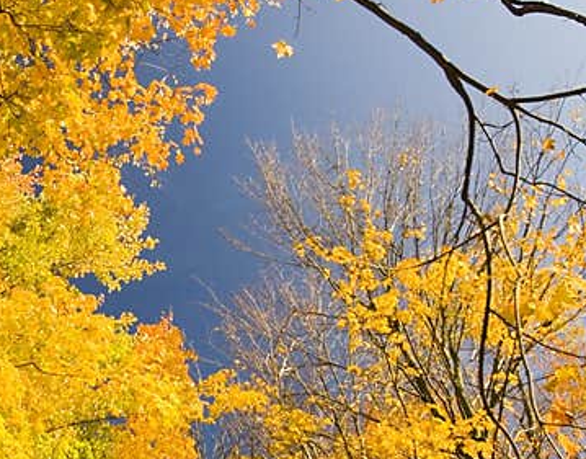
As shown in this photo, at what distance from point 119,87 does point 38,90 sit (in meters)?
2.04

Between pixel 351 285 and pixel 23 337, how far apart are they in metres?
4.43

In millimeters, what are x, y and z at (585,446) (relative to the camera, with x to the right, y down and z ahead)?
(3337, 2628, 8174)

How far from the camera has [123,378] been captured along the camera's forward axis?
23.6 ft

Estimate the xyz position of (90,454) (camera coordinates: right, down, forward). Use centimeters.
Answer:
(-453, 507, 1336)

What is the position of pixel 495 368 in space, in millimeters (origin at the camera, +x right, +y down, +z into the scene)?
(1824, 1354, 6437)

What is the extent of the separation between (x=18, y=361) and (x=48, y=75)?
16.7 ft

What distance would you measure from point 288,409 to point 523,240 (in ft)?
10.6

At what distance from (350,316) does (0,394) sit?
4.01m

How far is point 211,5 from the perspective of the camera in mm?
5161

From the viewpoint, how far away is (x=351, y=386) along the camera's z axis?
8112mm

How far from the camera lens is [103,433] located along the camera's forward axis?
14.7 metres

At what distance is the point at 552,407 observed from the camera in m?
7.42

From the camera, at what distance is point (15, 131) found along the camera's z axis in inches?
169

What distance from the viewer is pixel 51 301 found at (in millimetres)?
9826

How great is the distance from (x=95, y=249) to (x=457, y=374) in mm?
9171

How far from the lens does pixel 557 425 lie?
3.52m

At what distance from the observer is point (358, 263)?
761 cm
